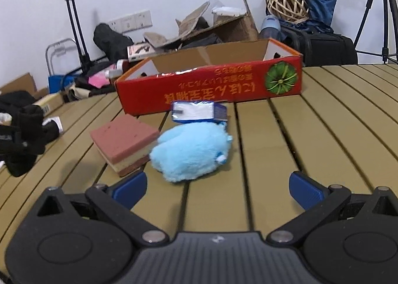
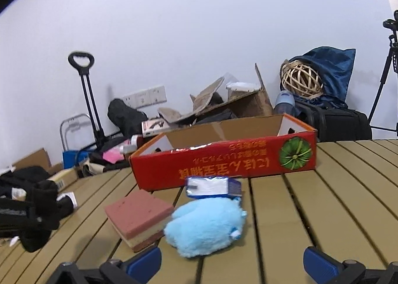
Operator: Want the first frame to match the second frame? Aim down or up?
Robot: Up.
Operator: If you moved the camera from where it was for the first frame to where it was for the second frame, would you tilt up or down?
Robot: Up.
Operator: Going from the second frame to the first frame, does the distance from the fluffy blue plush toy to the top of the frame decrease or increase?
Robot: Decrease.
